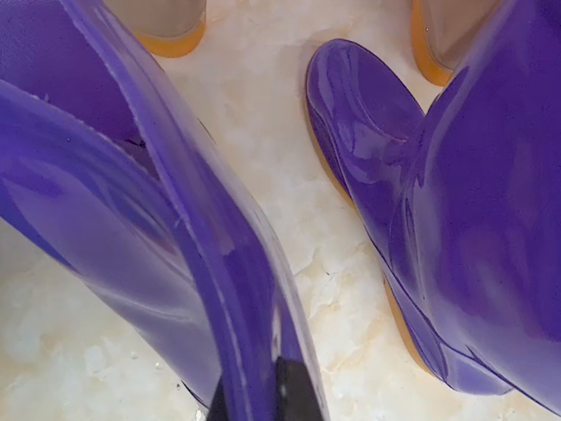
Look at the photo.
In the comparison between the surface at <39, 399> and the surface at <256, 10>, the closer to the camera is the surface at <39, 399>.
Looking through the camera, the surface at <385, 111> is about 371 millimetres away.
The estimated depth of the surface at <420, 409> from the camera is 360 millimetres.
